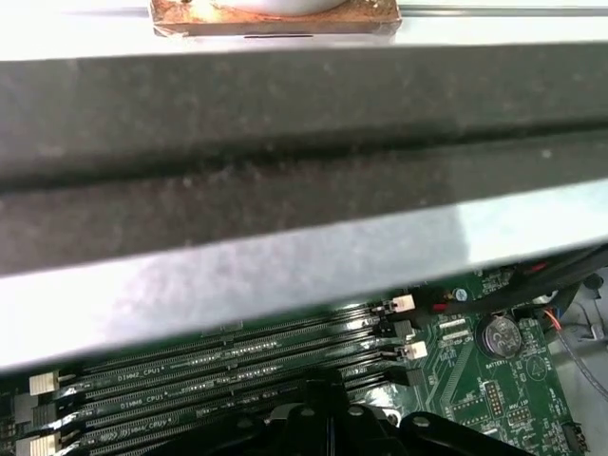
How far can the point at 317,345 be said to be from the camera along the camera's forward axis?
0.17 metres

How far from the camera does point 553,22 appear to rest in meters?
0.29

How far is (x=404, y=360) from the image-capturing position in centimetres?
16.5

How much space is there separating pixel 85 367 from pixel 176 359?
0.114 ft

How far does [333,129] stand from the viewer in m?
0.03

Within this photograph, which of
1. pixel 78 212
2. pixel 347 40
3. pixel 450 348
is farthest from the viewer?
pixel 347 40

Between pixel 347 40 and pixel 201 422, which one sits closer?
pixel 201 422

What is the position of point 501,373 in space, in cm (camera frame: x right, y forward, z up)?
(9.8, 18.6, -7.1)

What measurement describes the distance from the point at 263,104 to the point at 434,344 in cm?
18.2

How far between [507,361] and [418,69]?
0.20m

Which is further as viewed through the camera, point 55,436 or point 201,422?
point 201,422

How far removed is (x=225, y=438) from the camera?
0.08 meters

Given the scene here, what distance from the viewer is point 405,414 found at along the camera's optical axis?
0.17 m

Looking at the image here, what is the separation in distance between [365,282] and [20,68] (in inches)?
1.00

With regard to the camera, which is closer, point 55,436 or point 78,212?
point 78,212

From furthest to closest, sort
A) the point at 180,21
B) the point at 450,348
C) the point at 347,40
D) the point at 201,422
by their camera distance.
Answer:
the point at 347,40 → the point at 180,21 → the point at 450,348 → the point at 201,422

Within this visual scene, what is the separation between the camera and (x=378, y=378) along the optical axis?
171 mm

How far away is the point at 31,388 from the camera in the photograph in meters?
0.13

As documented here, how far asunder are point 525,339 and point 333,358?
4.15 inches

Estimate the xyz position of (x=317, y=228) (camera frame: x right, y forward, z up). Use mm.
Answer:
(1, 25, 0)

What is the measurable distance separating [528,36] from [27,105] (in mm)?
353

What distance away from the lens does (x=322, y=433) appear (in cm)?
8.8

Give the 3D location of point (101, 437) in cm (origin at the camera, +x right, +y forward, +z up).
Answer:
(-7.8, 14.2, -7.8)
